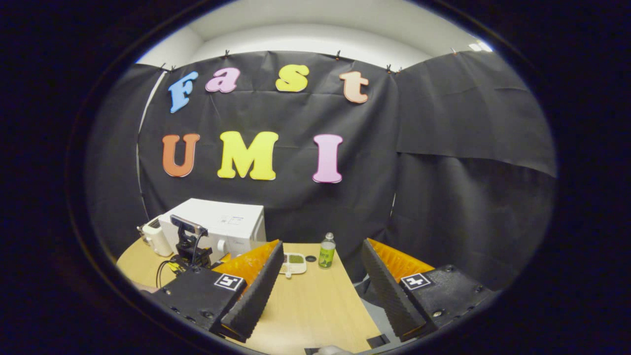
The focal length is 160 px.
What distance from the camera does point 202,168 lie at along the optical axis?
2.472ft

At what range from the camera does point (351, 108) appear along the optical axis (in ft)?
2.779

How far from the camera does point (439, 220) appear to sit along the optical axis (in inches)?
21.14

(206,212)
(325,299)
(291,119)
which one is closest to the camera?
(325,299)

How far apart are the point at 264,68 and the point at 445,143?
1.141 metres

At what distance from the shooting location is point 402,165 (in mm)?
836

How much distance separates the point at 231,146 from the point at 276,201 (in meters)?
0.447

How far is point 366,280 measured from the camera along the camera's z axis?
1.054 metres

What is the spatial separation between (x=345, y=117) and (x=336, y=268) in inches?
35.46

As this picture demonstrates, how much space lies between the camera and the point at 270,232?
0.879 m

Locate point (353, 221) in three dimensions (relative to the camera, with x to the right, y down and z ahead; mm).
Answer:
(222, 280, 919)

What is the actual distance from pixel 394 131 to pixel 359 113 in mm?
255

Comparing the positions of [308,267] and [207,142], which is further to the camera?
[207,142]

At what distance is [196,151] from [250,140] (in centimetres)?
35.9

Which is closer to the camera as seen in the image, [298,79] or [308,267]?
[308,267]

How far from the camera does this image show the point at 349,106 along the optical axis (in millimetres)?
846

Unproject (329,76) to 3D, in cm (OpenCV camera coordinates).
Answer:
(7.9, -77.4, 80.7)

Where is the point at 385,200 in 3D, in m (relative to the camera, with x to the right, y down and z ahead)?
(0.417, 0.133, 0.900)

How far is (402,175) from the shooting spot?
2.748 feet

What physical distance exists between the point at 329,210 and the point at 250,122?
74.2 centimetres

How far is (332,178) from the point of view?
0.874 m

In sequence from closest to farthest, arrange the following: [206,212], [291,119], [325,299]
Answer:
[325,299] < [206,212] < [291,119]
